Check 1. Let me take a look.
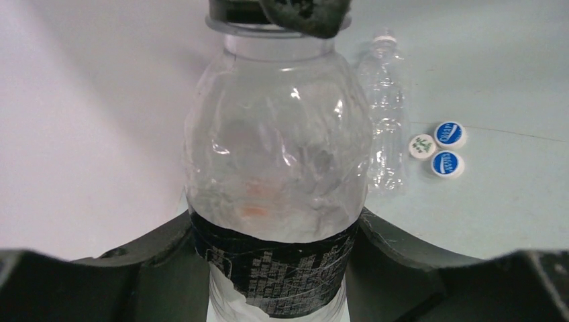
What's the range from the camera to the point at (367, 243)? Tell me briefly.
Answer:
Roughly 3.4 inches from the viewpoint.
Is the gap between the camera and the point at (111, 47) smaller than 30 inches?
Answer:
Yes
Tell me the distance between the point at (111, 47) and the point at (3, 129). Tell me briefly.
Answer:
8.7 inches or so.
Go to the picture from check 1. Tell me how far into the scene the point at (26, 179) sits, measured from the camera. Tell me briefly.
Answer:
Approximately 19.5 inches.
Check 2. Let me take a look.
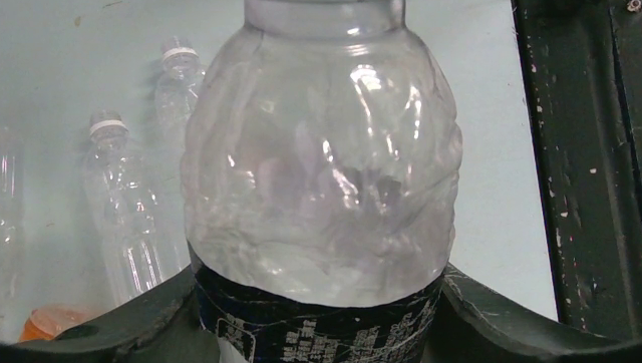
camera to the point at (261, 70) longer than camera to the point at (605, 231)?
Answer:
No
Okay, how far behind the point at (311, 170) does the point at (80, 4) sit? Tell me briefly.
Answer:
Estimated 16.2 inches.
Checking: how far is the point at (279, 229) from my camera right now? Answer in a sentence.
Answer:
That's 2.8 inches.
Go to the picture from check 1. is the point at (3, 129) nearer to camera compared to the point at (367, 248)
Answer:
No
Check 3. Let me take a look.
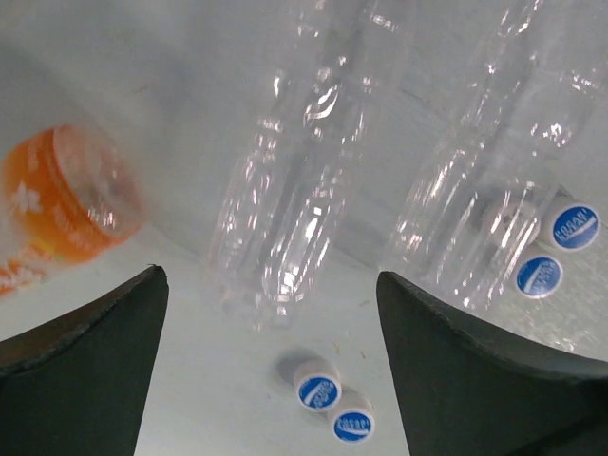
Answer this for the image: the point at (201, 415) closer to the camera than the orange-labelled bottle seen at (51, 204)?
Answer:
No
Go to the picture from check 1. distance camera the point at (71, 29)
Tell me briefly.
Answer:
19.4 inches.
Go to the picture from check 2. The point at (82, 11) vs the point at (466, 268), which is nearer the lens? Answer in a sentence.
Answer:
The point at (466, 268) is closest.
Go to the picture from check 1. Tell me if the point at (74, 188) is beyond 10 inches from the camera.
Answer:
Yes
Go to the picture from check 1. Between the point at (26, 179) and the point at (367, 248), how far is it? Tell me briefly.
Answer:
Best guess: 24.7 inches.
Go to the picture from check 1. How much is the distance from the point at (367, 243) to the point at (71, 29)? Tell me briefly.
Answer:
24.5 inches or so.
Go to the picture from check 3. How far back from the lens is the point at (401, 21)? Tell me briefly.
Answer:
8.4 inches or so.
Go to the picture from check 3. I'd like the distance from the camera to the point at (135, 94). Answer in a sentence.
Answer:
The depth is 8.5 inches.
